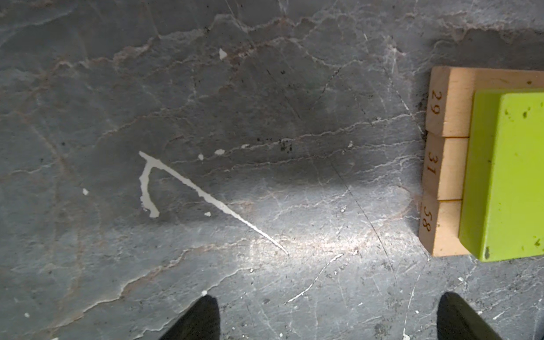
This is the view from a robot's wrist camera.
[request] Is the lime block near (514,175) more in the foreground than the spot at pixel (380,260)?
[A] Yes
[B] No
[reply] A
[request] Is the spot at pixel (471,275) more in the foreground than the spot at pixel (543,203)?
[A] Yes
[B] No
[reply] B
[request] Is the spot at pixel (299,144) more in the foreground than the spot at pixel (83,305)?
[A] No
[B] Yes
[reply] B
[request] How far away does the spot at pixel (249,224) sit from the point where this was shot?
[A] 6.0 cm
[B] 28.6 cm
[C] 13.1 cm
[D] 62.5 cm
[reply] C
[request] What's the depth of the spot at pixel (436,40) in this frame?
[A] 10.5 cm
[B] 16.7 cm
[reply] A
[request] How distant is the lime block near (514,175) from the spot at pixel (436,40)?
[A] 25.6 cm
[B] 12.0 cm
[C] 5.7 cm
[D] 54.3 cm
[reply] C
[request] distance the spot at pixel (249,224) and the spot at pixel (471,275)
[A] 18.4 cm
[B] 11.4 cm
[reply] B
